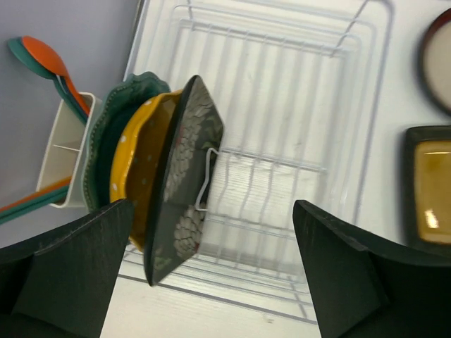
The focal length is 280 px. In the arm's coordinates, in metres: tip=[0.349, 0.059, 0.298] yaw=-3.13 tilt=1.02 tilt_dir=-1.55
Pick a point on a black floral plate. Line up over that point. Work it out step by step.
Black floral plate: at (184, 162)
Spot straight below the gripper: (221, 209)
Offset right in the picture ≈ -0.033 m
Offset up in the picture ≈ 0.043 m
Picture right, in the arm's axes = (cos(yaw), sin(yaw)) = (cos(-3.13), sin(-3.13)) = (-1.000, -0.012)
Picture up, in the arm's axes = (-sin(yaw), cos(yaw)) = (0.012, -1.000)
Move = offset right × picture right + offset up × picture up = -0.033 × (-1.000, -0.012) + 0.043 × (0.012, -1.000) = (0.034, -0.043) m
New position = tip + move = (0.349, 0.059) + (0.034, -0.043) = (0.383, 0.016) m
Distance to move = √(0.034² + (-0.043)²) = 0.055 m
Lined up already (within 0.02 m)? 0.055 ≥ 0.02, so no
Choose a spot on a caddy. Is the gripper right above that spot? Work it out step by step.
Caddy: at (64, 151)
Spot straight below the gripper: (221, 209)
Offset right in the picture ≈ -0.182 m
Offset up in the picture ≈ 0.065 m
Picture right, in the arm's axes = (cos(yaw), sin(yaw)) = (cos(-3.13), sin(-3.13)) = (-1.000, -0.012)
Picture up, in the arm's axes = (-sin(yaw), cos(yaw)) = (0.012, -1.000)
Move = offset right × picture right + offset up × picture up = -0.182 × (-1.000, -0.012) + 0.065 × (0.012, -1.000) = (0.183, -0.063) m
New position = tip + move = (0.349, 0.059) + (0.183, -0.063) = (0.532, -0.004) m
Distance to move = √(0.183² + (-0.063)²) = 0.194 m
Lined up (within 0.02 m)? 0.194 ≥ 0.02, so no
